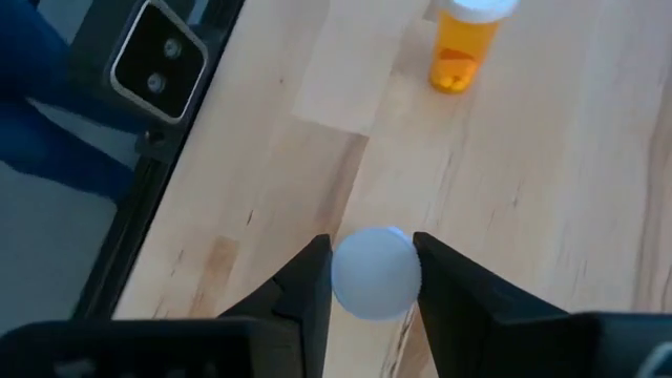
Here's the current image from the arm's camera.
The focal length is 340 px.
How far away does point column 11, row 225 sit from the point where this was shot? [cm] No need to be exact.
about 86 centimeters
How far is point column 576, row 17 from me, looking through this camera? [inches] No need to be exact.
about 6 inches
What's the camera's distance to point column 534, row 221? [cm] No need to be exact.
about 15 centimeters
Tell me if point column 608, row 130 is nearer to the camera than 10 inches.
yep
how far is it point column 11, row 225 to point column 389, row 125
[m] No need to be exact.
about 1.12 meters
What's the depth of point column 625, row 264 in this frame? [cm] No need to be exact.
about 14 centimeters
